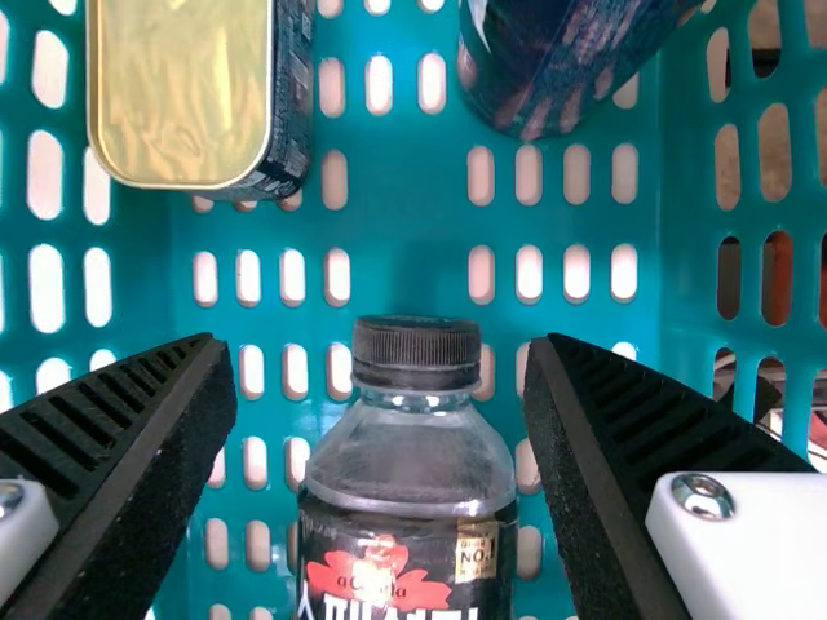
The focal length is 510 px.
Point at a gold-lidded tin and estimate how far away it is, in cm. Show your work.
Position in the image: (199, 106)
Opposite edges: (88, 100), (310, 100)
Size in pixels = 310 - 88 = 222 px
Actual size ≈ 6.9 cm
Depth = focal length × actual size / size in pixels = 510 × 6.9 / 222 = 15.9 cm
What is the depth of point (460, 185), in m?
0.194
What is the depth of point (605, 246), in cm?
19.1
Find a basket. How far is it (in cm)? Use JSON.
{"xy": [458, 220], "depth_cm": 19.5}
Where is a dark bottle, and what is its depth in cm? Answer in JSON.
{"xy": [538, 61], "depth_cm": 12.3}
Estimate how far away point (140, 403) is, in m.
0.091
